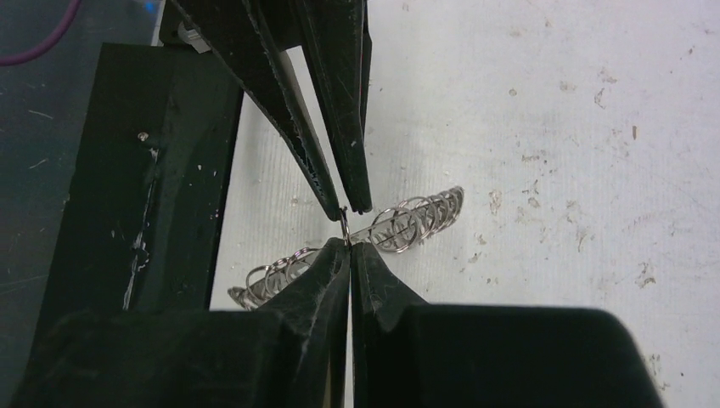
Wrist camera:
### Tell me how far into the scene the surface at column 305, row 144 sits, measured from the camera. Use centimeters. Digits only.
12.4

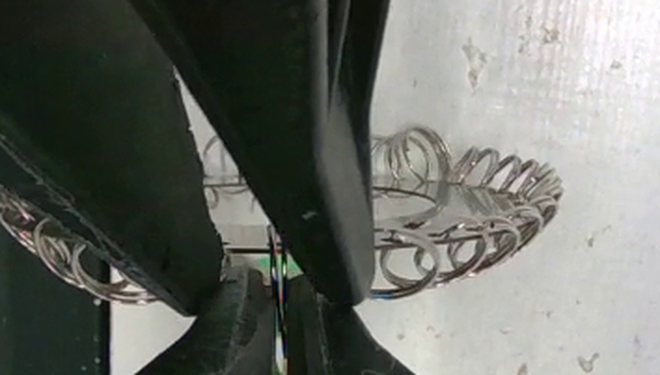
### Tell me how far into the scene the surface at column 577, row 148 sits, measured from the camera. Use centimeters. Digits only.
27.7

